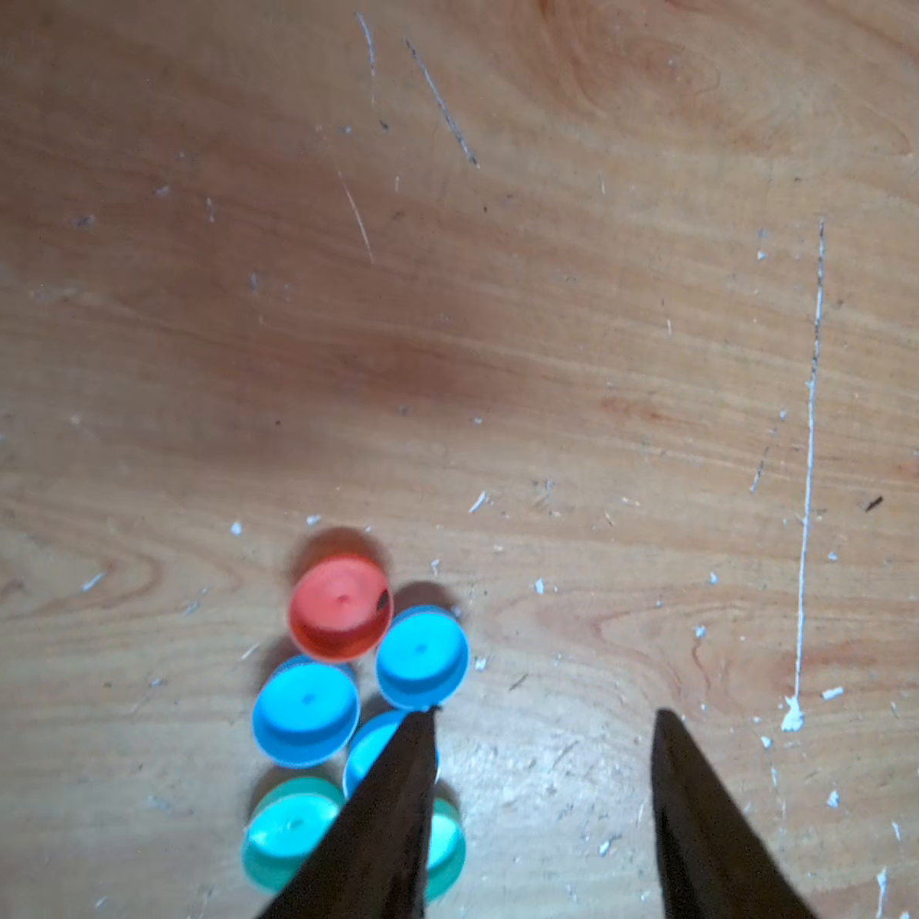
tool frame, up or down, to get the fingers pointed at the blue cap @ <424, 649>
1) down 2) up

1)

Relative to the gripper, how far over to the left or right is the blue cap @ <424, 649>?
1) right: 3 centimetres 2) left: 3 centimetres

2)

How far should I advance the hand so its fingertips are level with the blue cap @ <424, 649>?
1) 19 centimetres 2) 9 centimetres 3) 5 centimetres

3)

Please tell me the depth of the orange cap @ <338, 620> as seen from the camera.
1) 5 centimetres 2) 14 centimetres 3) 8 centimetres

2)

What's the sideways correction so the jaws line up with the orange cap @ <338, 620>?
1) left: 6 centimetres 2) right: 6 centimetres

1)

